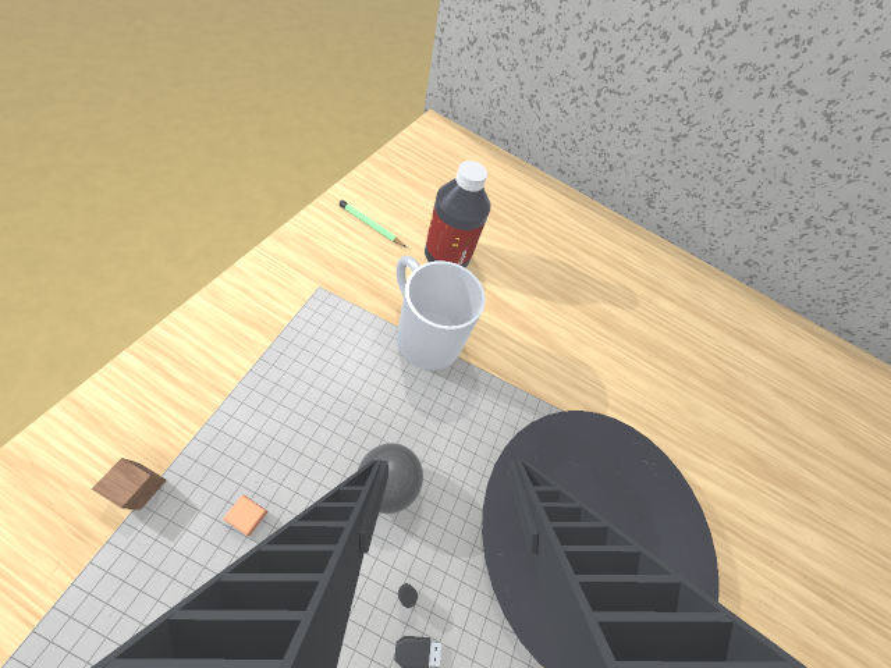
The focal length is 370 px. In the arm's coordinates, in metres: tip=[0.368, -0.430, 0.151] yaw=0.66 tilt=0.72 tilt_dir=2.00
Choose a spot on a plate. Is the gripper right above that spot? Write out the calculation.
Plate: pixel (607, 486)
Spot straight below the gripper: (401, 504)
Offset right in the picture: about 0.211 m
Offset up in the picture: about 0.022 m
Picture right, in the arm's axes = (cos(yaw), sin(yaw)) = (cos(0.66), sin(0.66)) = (0.790, 0.613)
Picture up, in the arm's axes = (-sin(yaw), cos(yaw)) = (-0.613, 0.790)
Move = offset right * picture right + offset up * picture up = 0.211 * (0.790, 0.613) + 0.022 * (-0.613, 0.790) = (0.153, 0.147) m
Goal = tip + move = (0.368, -0.430) + (0.153, 0.147) = (0.521, -0.283) m
Distance to move = sqrt(0.153^2 + 0.147^2) = 0.212 m
Lined up (within 0.02 m)? 0.212 >= 0.02, so no
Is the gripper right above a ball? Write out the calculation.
Ball: pixel (400, 476)
Spot straight below the gripper: (401, 504)
Offset right in the picture: about -0.003 m
Offset up in the picture: about 0.019 m
Picture right, in the arm's axes = (cos(yaw), sin(yaw)) = (cos(0.66), sin(0.66)) = (0.790, 0.613)
Picture up, in the arm's axes = (-sin(yaw), cos(yaw)) = (-0.613, 0.790)
Move = offset right * picture right + offset up * picture up = -0.003 * (0.790, 0.613) + 0.019 * (-0.613, 0.790) = (-0.014, 0.013) m
Goal = tip + move = (0.368, -0.430) + (-0.014, 0.013) = (0.354, -0.417) m
Distance to move = sqrt((-0.014)^2 + 0.013^2) = 0.019 m
Lined up (within 0.02 m)? 0.019 < 0.02, so yes
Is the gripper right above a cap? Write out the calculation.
Cap: pixel (407, 596)
Spot straight below the gripper: (401, 504)
Offset right in the picture: about 0.010 m
Offset up in the picture: about -0.064 m
Picture right, in the arm's axes = (cos(yaw), sin(yaw)) = (cos(0.66), sin(0.66)) = (0.790, 0.613)
Picture up, in the arm's axes = (-sin(yaw), cos(yaw)) = (-0.613, 0.790)
Move = offset right * picture right + offset up * picture up = 0.010 * (0.790, 0.613) + (-0.064) * (-0.613, 0.790) = (0.047, -0.044) m
Goal = tip + move = (0.368, -0.430) + (0.047, -0.044) = (0.415, -0.474) m
Distance to move = sqrt(0.047^2 + (-0.044)^2) = 0.064 m
Lined up (within 0.02 m)? 0.064 >= 0.02, so no
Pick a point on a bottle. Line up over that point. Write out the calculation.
Bottle: pixel (458, 216)
Spot straight below the gripper: (401, 504)
Offset right in the picture: about 0.040 m
Offset up in the picture: about 0.275 m
Picture right, in the arm's axes = (cos(yaw), sin(yaw)) = (cos(0.66), sin(0.66)) = (0.790, 0.613)
Picture up, in the arm's axes = (-sin(yaw), cos(yaw)) = (-0.613, 0.790)
Move = offset right * picture right + offset up * picture up = 0.040 * (0.790, 0.613) + 0.275 * (-0.613, 0.790) = (-0.137, 0.242) m
Goal = tip + move = (0.368, -0.430) + (-0.137, 0.242) = (0.231, -0.188) m
Distance to move = sqrt((-0.137)^2 + 0.242^2) = 0.278 m
Lined up before the move (within 0.02 m)? 0.278 >= 0.02, so no
